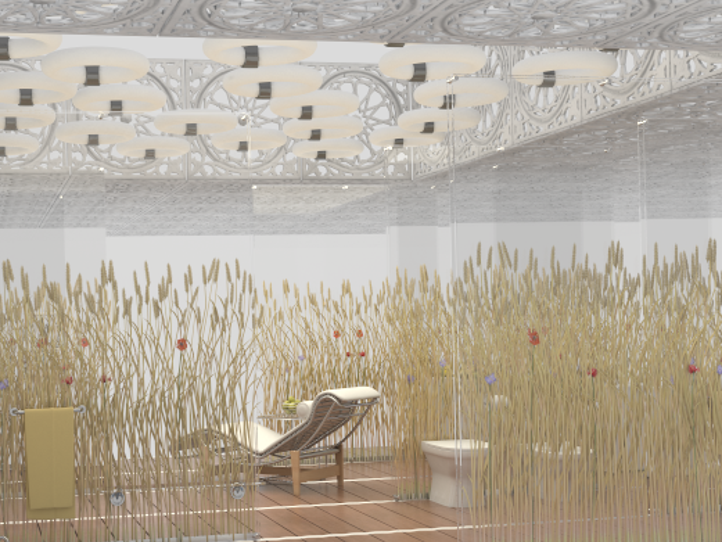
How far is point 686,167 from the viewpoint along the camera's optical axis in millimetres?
6956

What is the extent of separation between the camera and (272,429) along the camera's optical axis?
1128 centimetres

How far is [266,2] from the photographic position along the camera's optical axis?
5.66 metres

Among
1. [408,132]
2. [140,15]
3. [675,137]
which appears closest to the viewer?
[140,15]

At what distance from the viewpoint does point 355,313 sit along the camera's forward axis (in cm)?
1158

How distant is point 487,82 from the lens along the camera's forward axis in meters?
6.62

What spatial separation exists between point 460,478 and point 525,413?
0.49 m

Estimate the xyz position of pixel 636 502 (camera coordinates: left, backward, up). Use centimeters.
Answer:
(-148, -677, -125)

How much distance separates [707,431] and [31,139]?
13.7 feet

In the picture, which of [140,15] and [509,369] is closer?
[140,15]

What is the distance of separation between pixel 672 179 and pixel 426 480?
319cm

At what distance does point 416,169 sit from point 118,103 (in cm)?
239

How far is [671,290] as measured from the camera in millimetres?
6895

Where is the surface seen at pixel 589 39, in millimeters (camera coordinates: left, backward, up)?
(-1205, -6749, 1226)

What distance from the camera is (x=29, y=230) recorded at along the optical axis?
278 inches

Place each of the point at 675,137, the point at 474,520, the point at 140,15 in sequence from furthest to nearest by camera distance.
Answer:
the point at 675,137
the point at 474,520
the point at 140,15

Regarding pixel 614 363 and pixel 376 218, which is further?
pixel 376 218

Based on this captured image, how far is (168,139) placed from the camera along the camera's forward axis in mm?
7341

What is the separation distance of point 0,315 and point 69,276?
46 cm

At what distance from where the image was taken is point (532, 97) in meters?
6.70

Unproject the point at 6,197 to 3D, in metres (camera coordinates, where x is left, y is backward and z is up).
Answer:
(2.06, -7.03, 0.43)

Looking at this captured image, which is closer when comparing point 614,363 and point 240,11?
point 240,11

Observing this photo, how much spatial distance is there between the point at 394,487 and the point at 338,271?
2992mm
